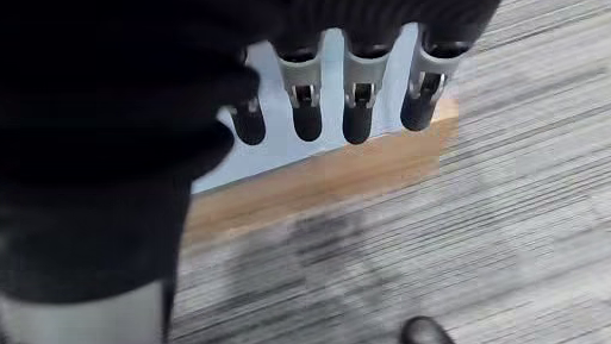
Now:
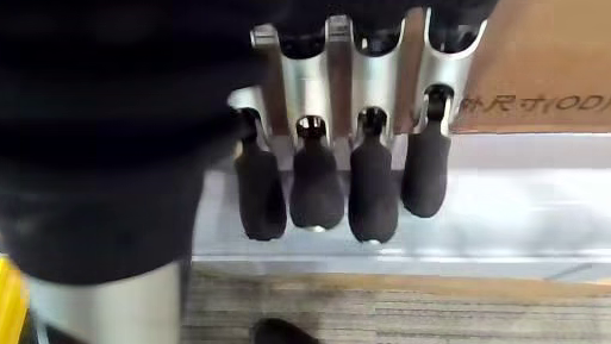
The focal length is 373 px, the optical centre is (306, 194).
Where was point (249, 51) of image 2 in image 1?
on the gripper
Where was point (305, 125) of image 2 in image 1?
moved
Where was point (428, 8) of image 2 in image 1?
on the gripper
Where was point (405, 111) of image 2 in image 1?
moved
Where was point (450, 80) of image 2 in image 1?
moved
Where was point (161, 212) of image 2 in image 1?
on the gripper
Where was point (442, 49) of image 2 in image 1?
on the gripper
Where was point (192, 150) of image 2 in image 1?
on the gripper
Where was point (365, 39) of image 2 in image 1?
on the gripper
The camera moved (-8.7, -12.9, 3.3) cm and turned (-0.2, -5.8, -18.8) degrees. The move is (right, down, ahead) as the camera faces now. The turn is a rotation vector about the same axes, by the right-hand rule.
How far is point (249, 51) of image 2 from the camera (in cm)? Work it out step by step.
In image 1: it moves with the camera, so can't triangulate
Estimated depth ~ 6.2 cm
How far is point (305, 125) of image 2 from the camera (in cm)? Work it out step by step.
In image 1: it moved, so can't triangulate
Estimated depth ~ 10.8 cm
